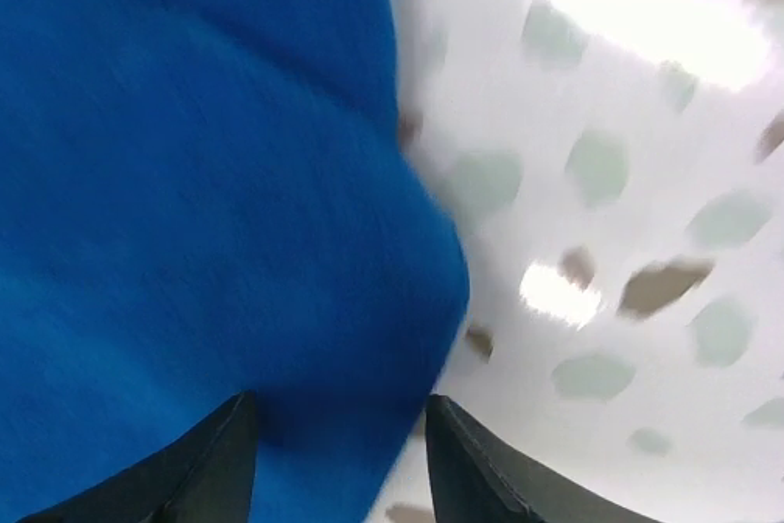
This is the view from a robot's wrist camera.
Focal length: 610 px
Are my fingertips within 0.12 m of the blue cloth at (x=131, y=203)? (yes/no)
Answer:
yes
